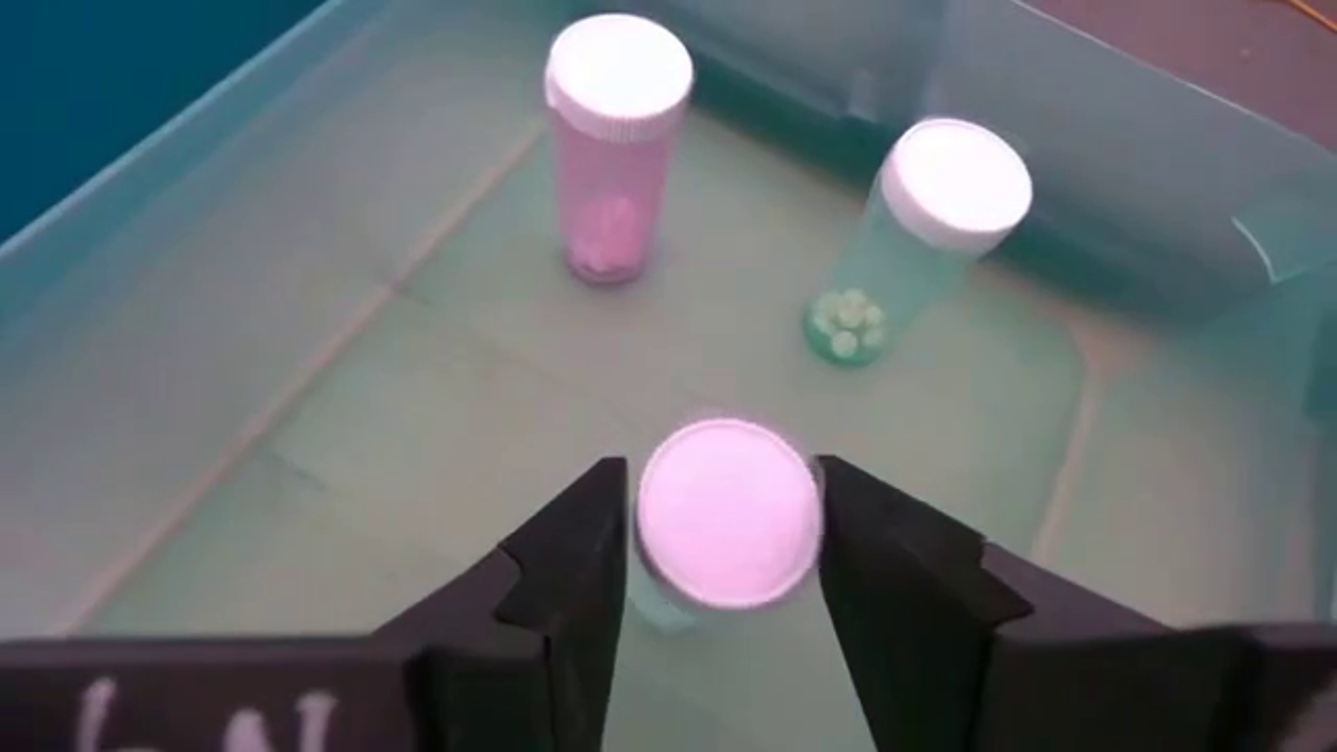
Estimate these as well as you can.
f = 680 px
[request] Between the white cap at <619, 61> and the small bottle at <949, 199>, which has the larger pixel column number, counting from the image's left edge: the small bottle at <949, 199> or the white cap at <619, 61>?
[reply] the small bottle
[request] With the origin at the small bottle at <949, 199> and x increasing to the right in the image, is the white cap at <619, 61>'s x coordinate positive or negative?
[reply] negative
